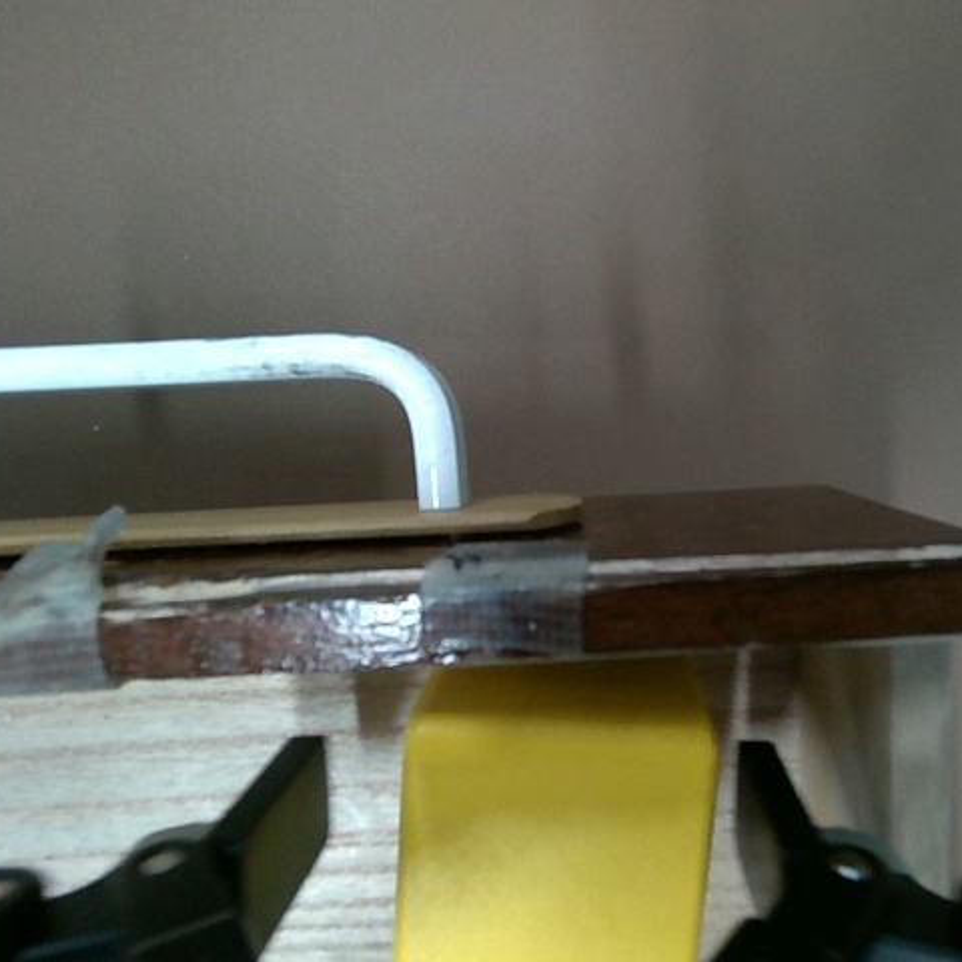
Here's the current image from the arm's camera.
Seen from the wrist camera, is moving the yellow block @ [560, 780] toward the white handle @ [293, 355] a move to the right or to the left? Left
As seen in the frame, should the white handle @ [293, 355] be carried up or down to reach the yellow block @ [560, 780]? Down
